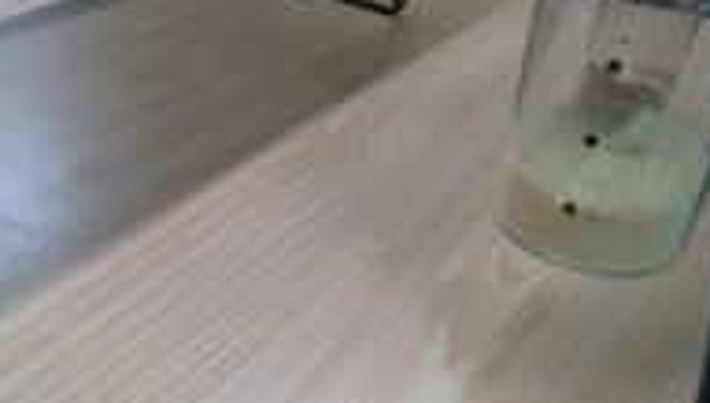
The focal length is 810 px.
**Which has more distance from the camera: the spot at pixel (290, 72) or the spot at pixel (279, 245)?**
The spot at pixel (290, 72).

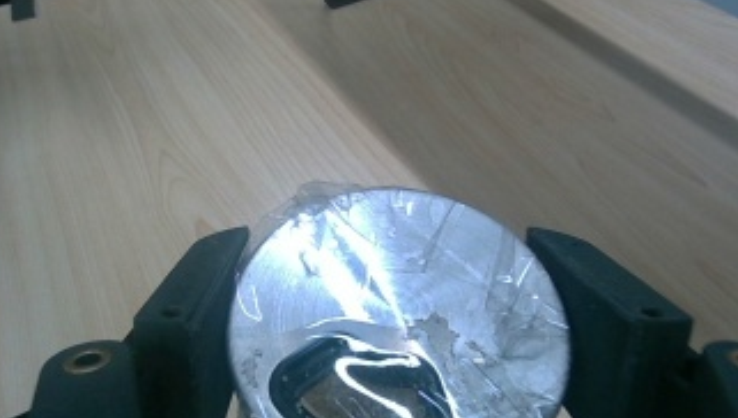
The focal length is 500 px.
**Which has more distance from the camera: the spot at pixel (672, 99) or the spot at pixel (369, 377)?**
The spot at pixel (672, 99).

